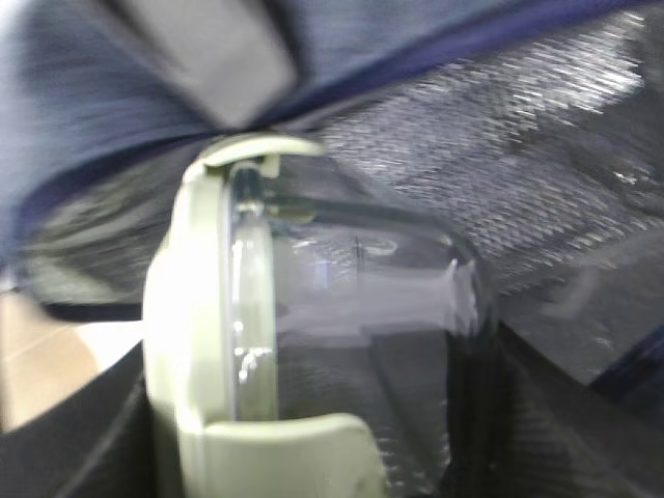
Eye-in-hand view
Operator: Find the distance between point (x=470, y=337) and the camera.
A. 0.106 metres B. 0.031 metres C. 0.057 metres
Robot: A
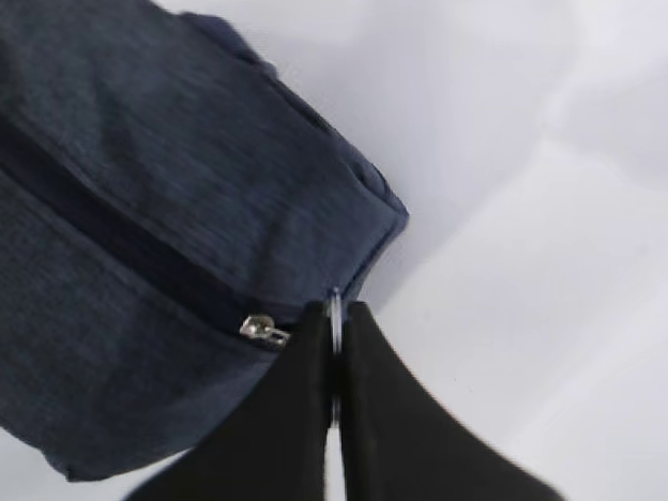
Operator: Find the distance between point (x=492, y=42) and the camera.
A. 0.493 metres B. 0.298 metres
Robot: B
